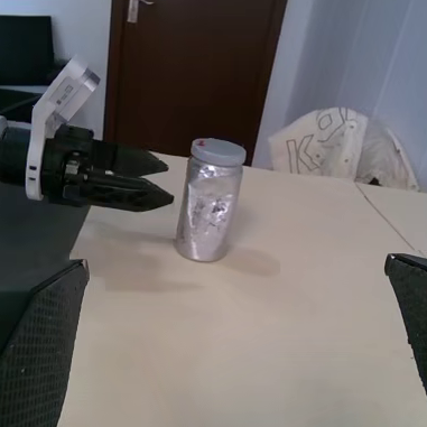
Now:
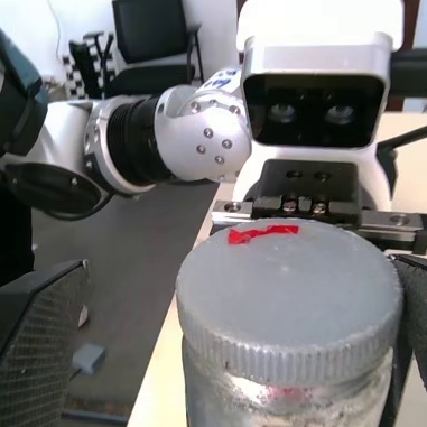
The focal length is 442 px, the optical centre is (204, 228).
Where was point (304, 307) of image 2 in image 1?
moved
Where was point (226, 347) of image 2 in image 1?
moved
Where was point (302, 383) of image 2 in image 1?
moved
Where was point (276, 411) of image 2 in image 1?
moved
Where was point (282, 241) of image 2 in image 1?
moved
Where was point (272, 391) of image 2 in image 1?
moved
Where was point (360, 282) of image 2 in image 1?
moved
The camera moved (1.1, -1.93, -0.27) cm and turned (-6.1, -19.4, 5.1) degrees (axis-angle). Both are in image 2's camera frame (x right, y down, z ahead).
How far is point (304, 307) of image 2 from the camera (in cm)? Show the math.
Same point in image 1: it moved, so can't triangulate
Depth: about 8.3 cm
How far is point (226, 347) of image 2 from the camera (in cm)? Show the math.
Same point in image 1: it moved, so can't triangulate
Depth: about 7.8 cm
